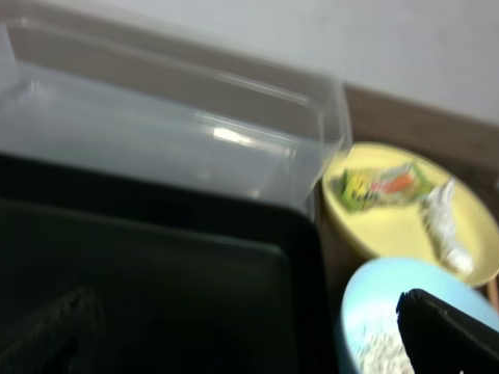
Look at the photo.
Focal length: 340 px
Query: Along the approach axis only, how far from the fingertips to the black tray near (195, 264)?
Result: 129mm.
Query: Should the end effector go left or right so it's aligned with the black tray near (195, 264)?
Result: Left.
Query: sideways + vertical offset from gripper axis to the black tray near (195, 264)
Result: 40mm to the left, 89mm down.
